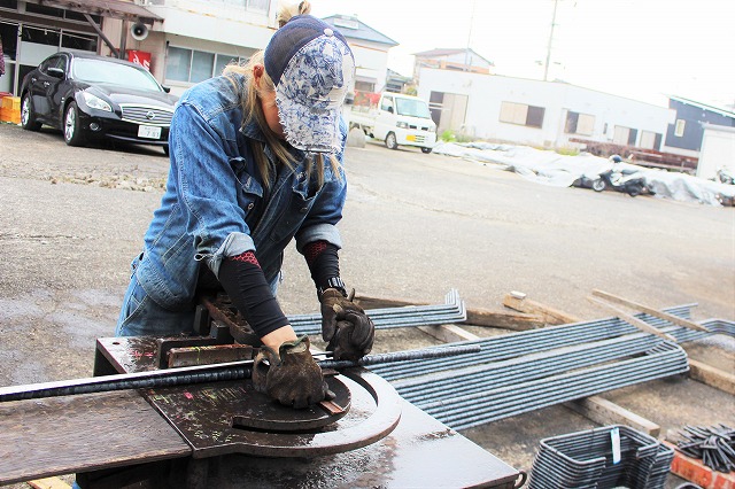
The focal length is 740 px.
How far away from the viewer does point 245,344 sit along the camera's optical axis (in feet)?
6.76

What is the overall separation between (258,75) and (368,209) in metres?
8.33

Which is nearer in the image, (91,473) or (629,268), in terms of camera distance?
(91,473)

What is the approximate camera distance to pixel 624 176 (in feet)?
66.9

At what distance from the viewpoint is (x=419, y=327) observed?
570 cm

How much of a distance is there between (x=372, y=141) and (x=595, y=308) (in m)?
19.0

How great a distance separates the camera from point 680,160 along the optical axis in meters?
33.3

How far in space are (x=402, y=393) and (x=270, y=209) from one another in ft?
6.25

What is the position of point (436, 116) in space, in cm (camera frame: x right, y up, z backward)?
(387, 713, -4138)

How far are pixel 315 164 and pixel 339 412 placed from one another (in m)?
0.78

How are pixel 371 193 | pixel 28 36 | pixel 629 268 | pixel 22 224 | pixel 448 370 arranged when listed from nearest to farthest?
1. pixel 448 370
2. pixel 22 224
3. pixel 629 268
4. pixel 371 193
5. pixel 28 36

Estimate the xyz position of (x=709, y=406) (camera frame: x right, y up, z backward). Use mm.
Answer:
(2361, -1123, -5137)

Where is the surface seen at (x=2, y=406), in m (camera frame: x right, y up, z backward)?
(-0.79, -0.35, -1.61)

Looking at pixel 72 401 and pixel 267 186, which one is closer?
pixel 72 401

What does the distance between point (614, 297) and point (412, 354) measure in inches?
192

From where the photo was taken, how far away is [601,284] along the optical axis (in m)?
8.13

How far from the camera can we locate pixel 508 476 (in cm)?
185

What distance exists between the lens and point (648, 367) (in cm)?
527

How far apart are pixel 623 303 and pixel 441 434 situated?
5017mm

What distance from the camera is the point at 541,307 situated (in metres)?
6.37

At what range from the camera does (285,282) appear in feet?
20.0

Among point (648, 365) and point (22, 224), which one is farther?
point (22, 224)

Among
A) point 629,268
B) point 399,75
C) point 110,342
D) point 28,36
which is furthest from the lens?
point 399,75
